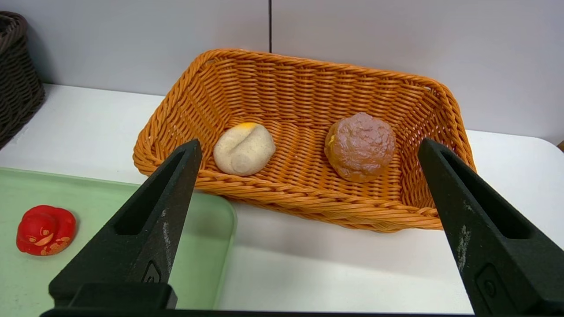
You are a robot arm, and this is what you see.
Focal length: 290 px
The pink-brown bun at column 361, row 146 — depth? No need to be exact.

11 in

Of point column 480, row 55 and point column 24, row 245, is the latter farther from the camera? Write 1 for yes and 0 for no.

0

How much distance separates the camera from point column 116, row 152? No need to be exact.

14 in

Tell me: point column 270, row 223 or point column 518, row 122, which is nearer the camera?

point column 270, row 223

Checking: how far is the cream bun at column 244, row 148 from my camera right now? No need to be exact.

12 in

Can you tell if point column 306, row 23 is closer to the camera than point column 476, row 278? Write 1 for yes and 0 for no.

0

